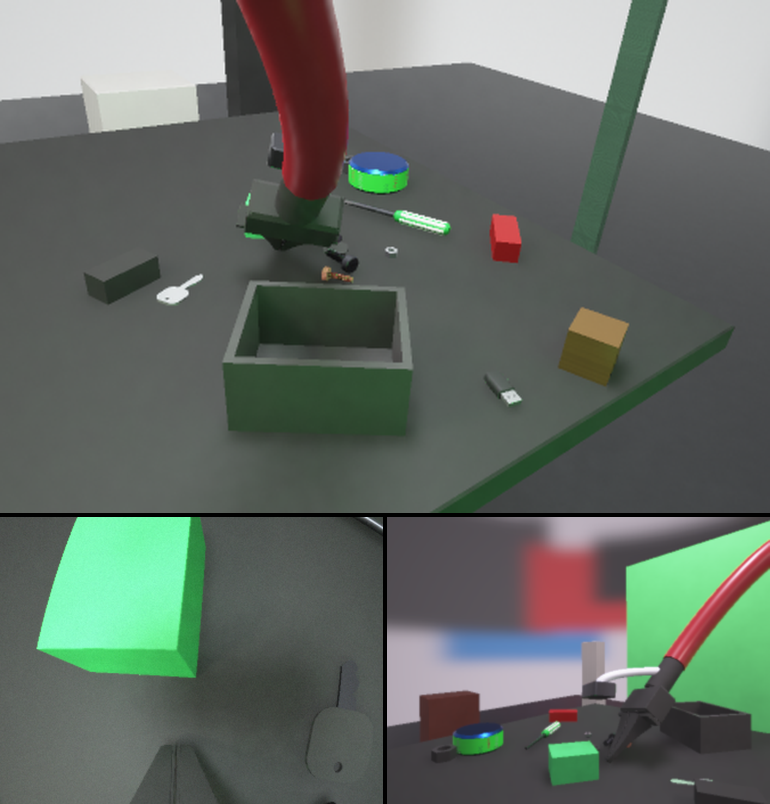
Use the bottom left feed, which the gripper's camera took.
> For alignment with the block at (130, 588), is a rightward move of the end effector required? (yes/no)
No
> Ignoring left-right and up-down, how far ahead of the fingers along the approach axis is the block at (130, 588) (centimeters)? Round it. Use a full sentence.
Measured along the approach axis, the fingertips are short of the block at (130, 588) by 1 cm.
